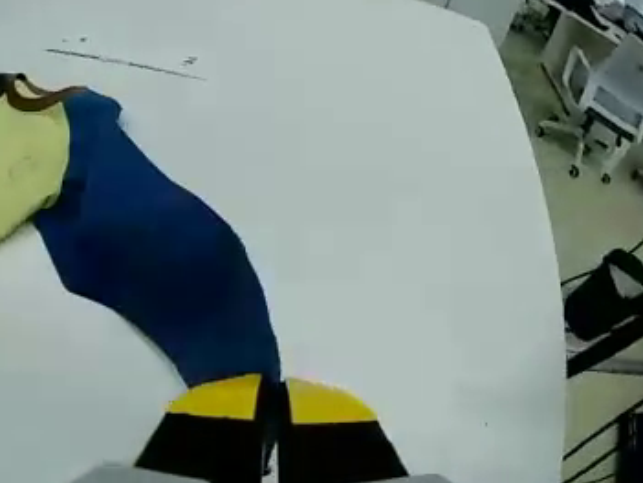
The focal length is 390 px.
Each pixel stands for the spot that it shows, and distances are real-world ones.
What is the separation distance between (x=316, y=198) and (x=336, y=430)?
0.896ft

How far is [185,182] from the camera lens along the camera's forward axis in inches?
12.82

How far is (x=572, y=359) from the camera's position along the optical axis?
0.532 meters

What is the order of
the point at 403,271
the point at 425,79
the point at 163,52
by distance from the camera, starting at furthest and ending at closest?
1. the point at 425,79
2. the point at 163,52
3. the point at 403,271

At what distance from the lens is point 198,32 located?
0.505 meters

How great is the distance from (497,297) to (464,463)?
148 mm

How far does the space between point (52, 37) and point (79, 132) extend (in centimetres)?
31.2

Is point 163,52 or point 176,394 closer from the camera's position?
point 176,394

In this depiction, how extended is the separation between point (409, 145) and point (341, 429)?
38.1cm

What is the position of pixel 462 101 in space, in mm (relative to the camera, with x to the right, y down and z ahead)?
(212, -197, 514)

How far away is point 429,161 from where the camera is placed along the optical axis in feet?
1.342

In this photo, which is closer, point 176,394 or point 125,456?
point 125,456

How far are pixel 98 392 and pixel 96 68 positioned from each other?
16.39 inches

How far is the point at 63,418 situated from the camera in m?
0.190

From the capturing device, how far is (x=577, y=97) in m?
1.683

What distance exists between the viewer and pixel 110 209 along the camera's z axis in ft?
0.900

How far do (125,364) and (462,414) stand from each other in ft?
0.777

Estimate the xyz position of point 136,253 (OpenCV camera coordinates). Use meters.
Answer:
(-0.131, 0.011, 0.255)

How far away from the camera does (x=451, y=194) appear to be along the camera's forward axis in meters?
0.385

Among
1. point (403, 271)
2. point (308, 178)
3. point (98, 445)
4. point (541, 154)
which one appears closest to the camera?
point (98, 445)

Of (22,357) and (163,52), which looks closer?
(22,357)

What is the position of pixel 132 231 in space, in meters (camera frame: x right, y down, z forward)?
(-0.139, -0.005, 0.263)

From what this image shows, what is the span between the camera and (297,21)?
581 mm
